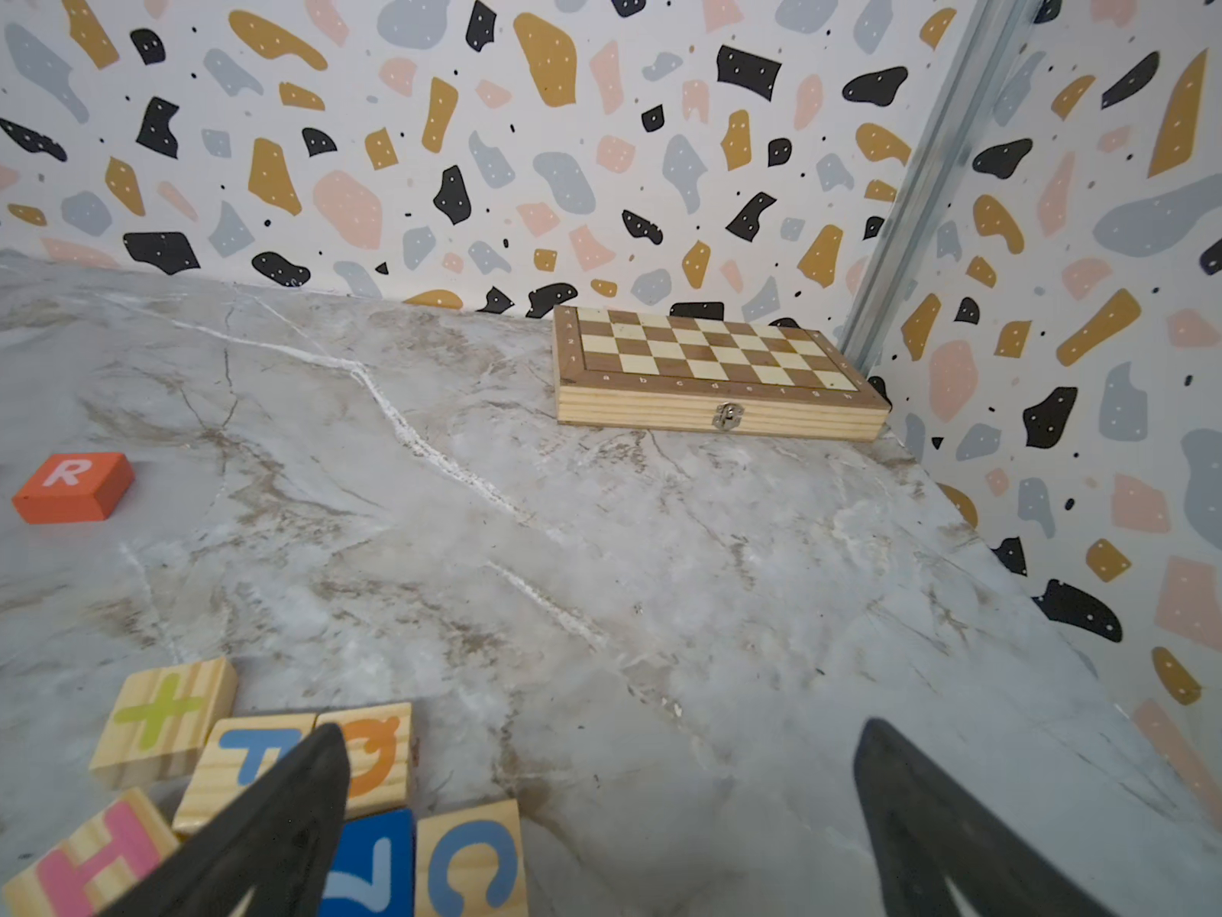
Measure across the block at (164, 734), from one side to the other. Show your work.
Real size ≈ 3.4 cm
Opposite edges: (153, 669), (172, 776)
Apparent size = sqrt((172 - 153)^2 + (776 - 669)^2) = 109 px
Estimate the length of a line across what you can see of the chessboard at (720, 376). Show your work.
Real size ≈ 23.6 cm
Opposite edges: (557, 363), (873, 389)
Apparent size = sqrt((873 - 557)^2 + (389 - 363)^2) = 317 px
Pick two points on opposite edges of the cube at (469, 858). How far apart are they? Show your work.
Real size ≈ 2.9 cm
Opposite edges: (416, 858), (521, 858)
Apparent size = 521 - 416 = 105 px
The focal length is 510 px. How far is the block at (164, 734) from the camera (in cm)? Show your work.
Distance = focal length * real size / apparent size = 510 * 3.4 / 109 = 15.9 cm
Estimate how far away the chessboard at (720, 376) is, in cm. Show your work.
Distance = focal length * real size / apparent size = 510 * 23.6 / 317 = 38.0 cm
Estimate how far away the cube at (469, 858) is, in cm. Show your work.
Distance = focal length * real size / apparent size = 510 * 2.9 / 105 = 14.1 cm
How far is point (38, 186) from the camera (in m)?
0.428
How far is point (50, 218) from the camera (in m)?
0.441
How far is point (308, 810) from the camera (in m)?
0.082
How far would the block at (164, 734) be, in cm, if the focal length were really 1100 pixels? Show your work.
Distance = focal length * real size / apparent size = 1100 * 3.4 / 109 = 34.3 cm
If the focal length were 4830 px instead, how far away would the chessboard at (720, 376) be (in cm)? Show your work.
Distance = focal length * real size / apparent size = 4830 * 23.6 / 317 = 359.6 cm
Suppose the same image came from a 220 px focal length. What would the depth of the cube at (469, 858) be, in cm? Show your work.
Distance = focal length * real size / apparent size = 220 * 2.9 / 105 = 6.1 cm
